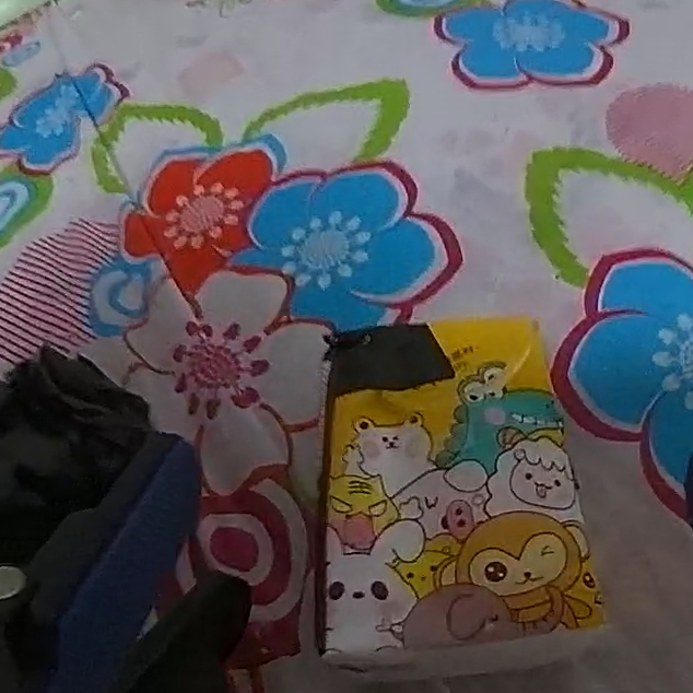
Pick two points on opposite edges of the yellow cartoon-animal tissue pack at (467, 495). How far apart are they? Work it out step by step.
Real size ≈ 4.8 cm
Endpoints: (324, 509), (578, 486)
Size in the image = √((578 − 324)² + (509 − 486)²) = 255 px
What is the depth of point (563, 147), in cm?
22.5
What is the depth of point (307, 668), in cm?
11.9
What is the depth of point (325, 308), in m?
0.184
